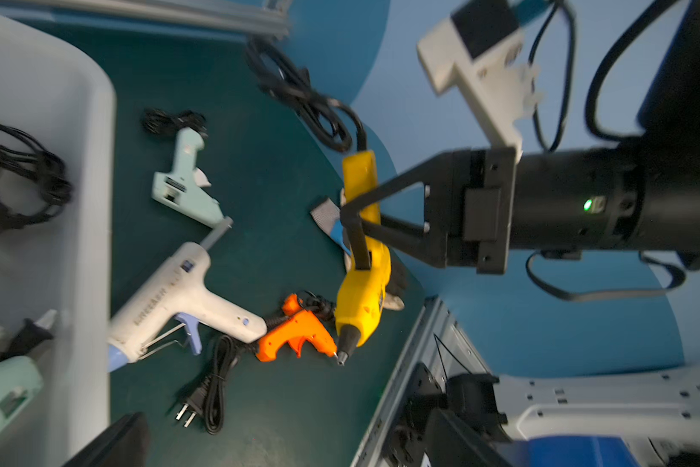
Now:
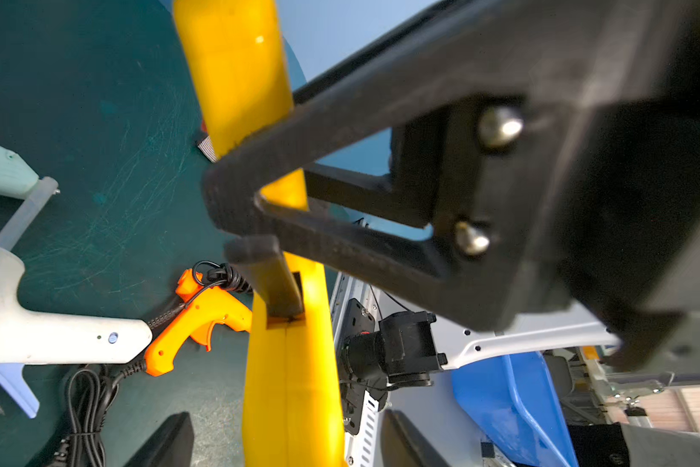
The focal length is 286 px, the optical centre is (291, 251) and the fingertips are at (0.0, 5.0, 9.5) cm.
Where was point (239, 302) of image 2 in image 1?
[324, 328]
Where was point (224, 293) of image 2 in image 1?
[314, 318]
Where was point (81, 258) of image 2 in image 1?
[233, 269]
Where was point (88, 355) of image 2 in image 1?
[230, 327]
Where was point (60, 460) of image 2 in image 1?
[204, 388]
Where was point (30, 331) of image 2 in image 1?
[207, 301]
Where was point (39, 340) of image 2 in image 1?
[210, 308]
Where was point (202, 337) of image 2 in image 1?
[295, 345]
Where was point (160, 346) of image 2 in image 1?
[270, 339]
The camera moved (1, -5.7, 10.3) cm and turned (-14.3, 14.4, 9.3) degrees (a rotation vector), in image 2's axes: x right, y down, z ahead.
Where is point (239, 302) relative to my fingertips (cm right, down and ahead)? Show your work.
Same point in image 1: (324, 328)
Lens distortion: small
Without the rotation = (324, 328) rotated by (14.3, -14.4, -9.3) degrees = (258, 254)
Shift in y = 254 - 302 = -48 px
Pixels from centre = 254 - 251 = 3 px
Depth = (focal length · move down - pixels from centre · move ahead) / shift = (286 · (-5.7) - 3 · 10.3) / (-48) = (-1630.2 - 30.9) / (-48) = -1661.1 / (-48) = 34.6 cm
Right of the camera ≈ -6.2 cm
Down from the camera ≈ 5.7 cm
From the fingertips = (right, down, depth) - fingertips = (-6.2, 5.7, 34.6) - (0.0, 5.0, 9.5) = (-6.2, 0.7, 25.1) cm
Would closing now pinch that exact spot? no
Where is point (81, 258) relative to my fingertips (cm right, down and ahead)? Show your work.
Same point in image 1: (233, 269)
Lens distortion: small
Without the rotation = (233, 269) rotated by (14.3, -14.4, -9.3) degrees = (149, 212)
Shift in x = 149 - 81 = 68 px
Pixels from centre = 149 - 291 = -142 px
Depth = (focal length · move right - pixels from centre · move ahead) / shift = (286 · 1 - (-142) · 10.3) / 68 = (286 - (-1462.6)) / 68 = 1748.6 / 68 = 25.7 cm
Right of the camera = (x - centre x) · depth / focal length = (81 - 291) · 25.7 / 286 = -18.9 cm
Down from the camera = (y - centre y) · depth / focal length = (258 - 251) · 25.7 / 286 = 0.6 cm
From the fingertips = (right, down, depth) - fingertips = (-18.9, 0.6, 25.7) - (0.0, 5.0, 9.5) = (-18.9, -4.4, 16.2) cm
Would closing now pinch that exact spot? no
